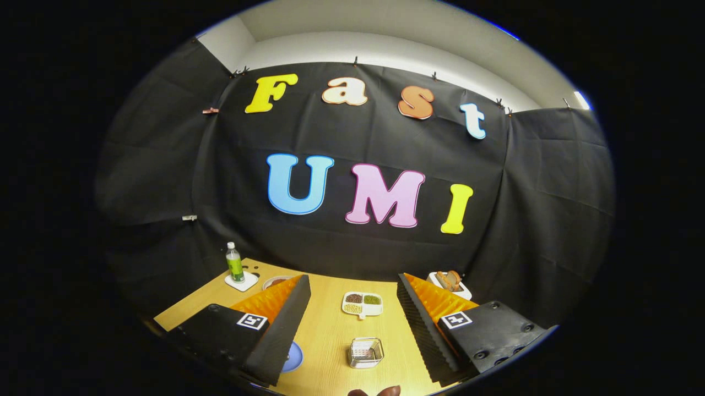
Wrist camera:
### Can you see whether the bottle at 235,263 or the counter at 331,330 is farther from the camera?
The bottle.

### What's the z-distance of the toaster at 450,283 from the camera?
Roughly 52.8 centimeters.

### Now determine: the surface at 348,226 or the divided dish at 363,304, which is farther from the camera?
The surface at 348,226.

### Give me the depth of the surface at 226,150.
Roughly 79.4 centimeters.

